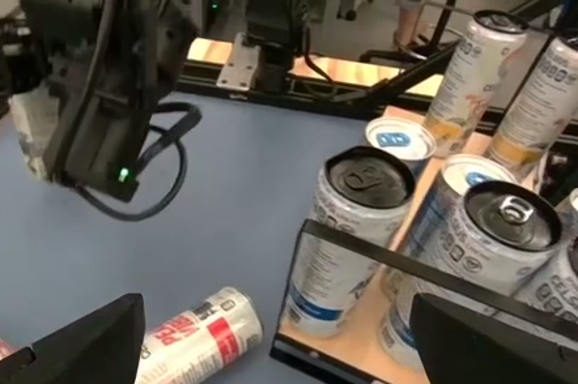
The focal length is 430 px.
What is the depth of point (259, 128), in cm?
63.6
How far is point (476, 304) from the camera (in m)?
0.258
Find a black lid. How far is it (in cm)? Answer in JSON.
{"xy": [510, 213], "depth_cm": 23.9}
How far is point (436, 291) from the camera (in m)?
0.274
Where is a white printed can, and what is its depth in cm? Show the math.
Location: (577, 63)
Endpoints: (526, 81), (572, 116)
Span in the image = √((572 − 526)² + (116 − 81)²) = 58 px
Actual span ≈ 6.1 cm
Depth = focal length × actual span / span in the image = 430 × 6.1 / 58 = 45.2 cm
